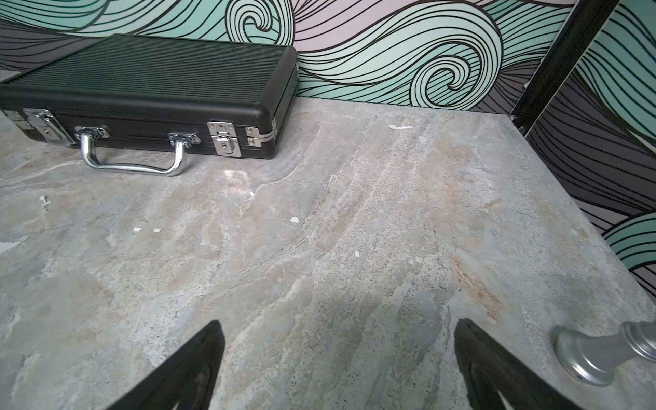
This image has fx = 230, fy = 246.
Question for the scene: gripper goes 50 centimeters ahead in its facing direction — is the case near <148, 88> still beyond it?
No
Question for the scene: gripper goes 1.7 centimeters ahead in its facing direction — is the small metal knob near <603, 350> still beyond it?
Yes
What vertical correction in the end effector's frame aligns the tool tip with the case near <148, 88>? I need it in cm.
up: 7.9
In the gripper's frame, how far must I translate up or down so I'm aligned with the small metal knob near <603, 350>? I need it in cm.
down: 6.5
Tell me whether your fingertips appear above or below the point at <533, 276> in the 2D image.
Below
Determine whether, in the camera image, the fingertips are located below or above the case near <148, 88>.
Below
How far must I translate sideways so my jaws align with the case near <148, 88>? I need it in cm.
left: 21.0
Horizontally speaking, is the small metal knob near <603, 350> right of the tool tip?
Yes
